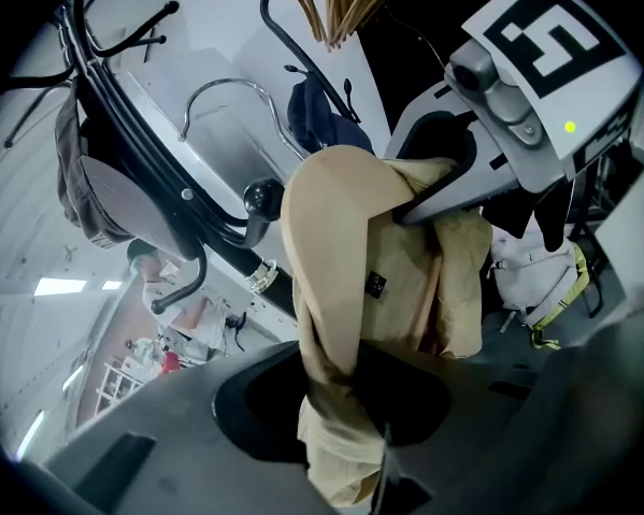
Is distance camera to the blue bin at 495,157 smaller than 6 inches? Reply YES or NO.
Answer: No blue bin visible.
